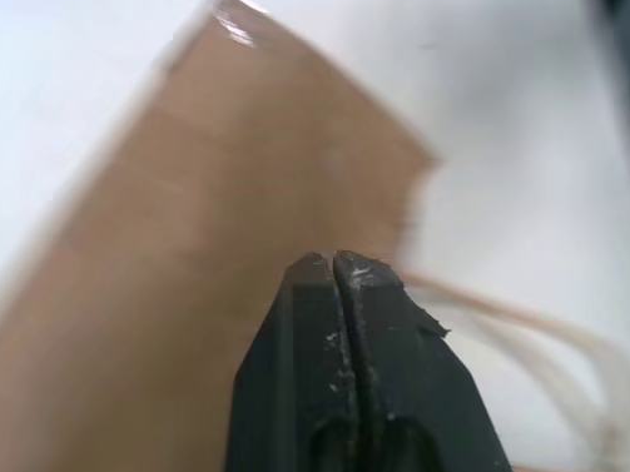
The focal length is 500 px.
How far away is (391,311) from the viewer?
0.07 m

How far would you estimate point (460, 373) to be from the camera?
0.07 m

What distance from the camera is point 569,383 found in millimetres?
200

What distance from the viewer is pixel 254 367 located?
6.5 centimetres

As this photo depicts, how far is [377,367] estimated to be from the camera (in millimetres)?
62

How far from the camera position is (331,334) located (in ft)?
0.22

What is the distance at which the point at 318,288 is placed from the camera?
0.08 m

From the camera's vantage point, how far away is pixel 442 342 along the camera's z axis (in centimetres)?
7.0
